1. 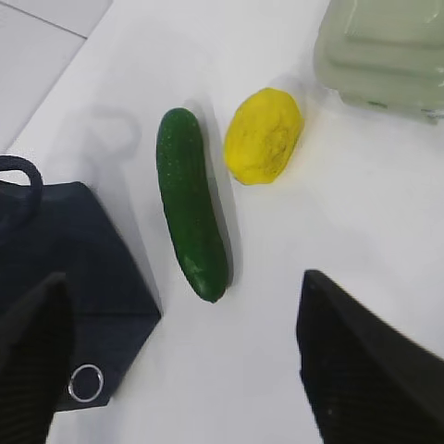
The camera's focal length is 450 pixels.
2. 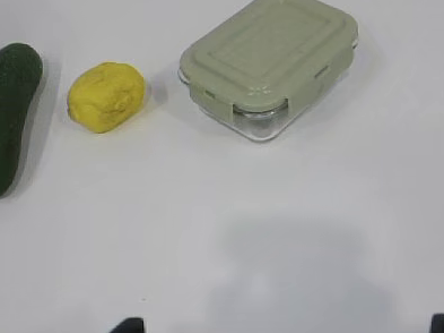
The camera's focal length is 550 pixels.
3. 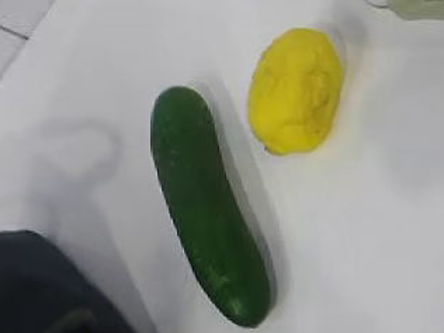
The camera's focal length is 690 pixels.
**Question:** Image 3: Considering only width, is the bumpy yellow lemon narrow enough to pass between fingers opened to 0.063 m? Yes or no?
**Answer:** Yes

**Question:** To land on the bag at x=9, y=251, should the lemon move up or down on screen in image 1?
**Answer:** Down

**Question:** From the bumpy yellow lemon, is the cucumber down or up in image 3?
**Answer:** Down

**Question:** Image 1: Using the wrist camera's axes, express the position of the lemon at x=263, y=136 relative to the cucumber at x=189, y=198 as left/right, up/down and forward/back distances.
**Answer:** Right by 0.049 m, up by 0.040 m, back by 0.057 m

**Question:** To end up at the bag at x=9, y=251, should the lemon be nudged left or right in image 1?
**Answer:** Left

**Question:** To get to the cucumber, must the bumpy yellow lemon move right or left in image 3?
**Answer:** Left

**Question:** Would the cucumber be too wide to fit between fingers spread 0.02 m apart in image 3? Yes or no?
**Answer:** Yes

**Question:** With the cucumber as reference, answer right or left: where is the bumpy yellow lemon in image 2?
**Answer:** Right

